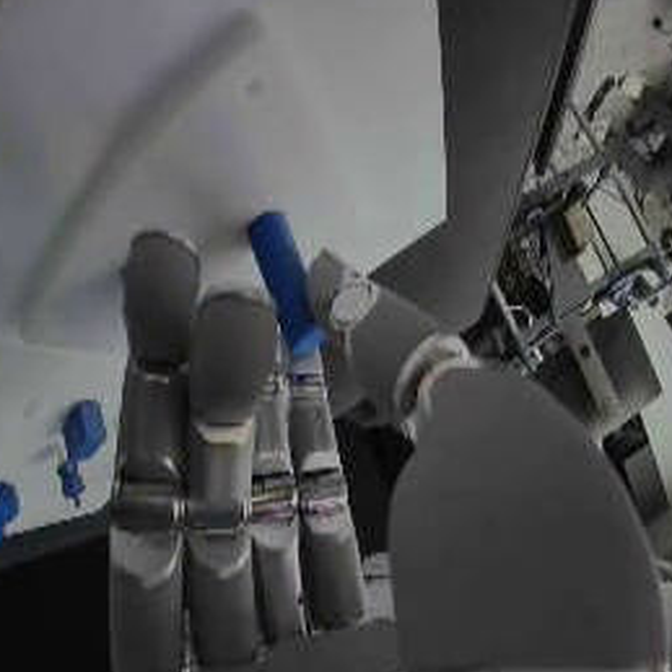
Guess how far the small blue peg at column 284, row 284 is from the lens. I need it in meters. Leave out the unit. 0.119
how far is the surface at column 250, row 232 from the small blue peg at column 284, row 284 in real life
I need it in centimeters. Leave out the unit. 2.4
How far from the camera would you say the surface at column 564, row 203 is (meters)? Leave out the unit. 1.090
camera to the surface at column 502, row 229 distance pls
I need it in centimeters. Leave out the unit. 28.6
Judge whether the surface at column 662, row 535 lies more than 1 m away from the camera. Yes
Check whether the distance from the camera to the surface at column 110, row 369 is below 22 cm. Yes
